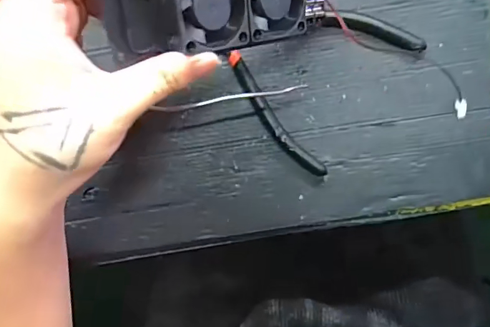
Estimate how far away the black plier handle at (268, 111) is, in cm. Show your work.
Endpoints: (227, 56), (320, 176)
Actual span ≈ 10.8 cm
Apparent span = sqrt((320 - 227)^2 + (176 - 56)^2) = 152 px
Focal length ≈ 440 px
Distance from the camera = focal length * actual span / apparent span = 440 * 10.8 / 152 = 31.3 cm
